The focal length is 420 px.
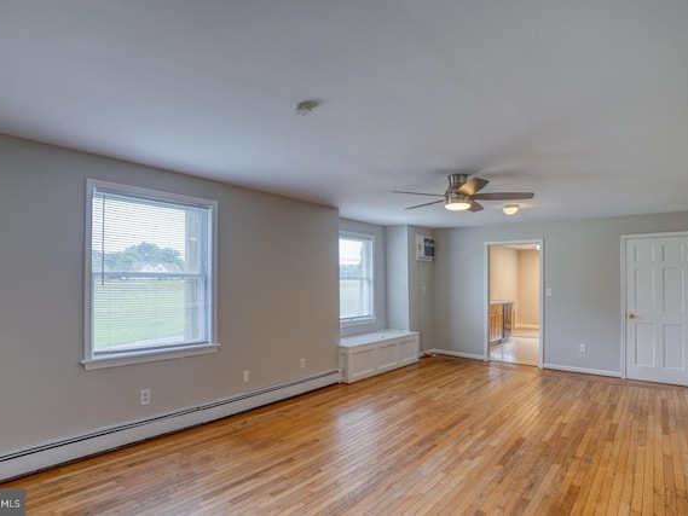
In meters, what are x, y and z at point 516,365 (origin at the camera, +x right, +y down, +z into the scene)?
(2.78, 1.74, 6.91)

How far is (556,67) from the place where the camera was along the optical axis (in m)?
1.93

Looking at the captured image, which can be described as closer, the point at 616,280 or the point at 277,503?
the point at 277,503

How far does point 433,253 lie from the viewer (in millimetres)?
7749

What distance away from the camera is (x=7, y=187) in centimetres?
282

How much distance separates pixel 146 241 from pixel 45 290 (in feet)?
2.83

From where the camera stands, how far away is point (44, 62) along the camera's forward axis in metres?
1.86

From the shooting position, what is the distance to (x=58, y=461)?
299 cm

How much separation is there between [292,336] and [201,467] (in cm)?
203

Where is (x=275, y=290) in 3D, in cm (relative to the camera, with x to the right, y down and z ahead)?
(-79, 37, 476)

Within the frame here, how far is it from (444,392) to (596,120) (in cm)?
365

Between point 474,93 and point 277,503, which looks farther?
point 277,503

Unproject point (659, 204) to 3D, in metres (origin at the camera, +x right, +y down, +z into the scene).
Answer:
(3.85, -0.65, 5.30)

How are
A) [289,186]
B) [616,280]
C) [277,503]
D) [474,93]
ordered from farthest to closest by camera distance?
[616,280]
[289,186]
[277,503]
[474,93]

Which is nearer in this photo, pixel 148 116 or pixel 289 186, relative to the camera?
pixel 148 116

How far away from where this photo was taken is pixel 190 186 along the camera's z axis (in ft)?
12.9

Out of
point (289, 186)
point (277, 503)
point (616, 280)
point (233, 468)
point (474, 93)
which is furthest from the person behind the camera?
point (616, 280)

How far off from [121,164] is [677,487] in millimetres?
4732

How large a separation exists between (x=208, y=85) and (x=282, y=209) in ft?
9.19

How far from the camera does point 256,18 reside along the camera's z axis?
61.4 inches

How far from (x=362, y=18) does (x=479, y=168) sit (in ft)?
7.56

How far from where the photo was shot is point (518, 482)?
2.95 meters

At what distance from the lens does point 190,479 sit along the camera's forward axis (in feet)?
9.49
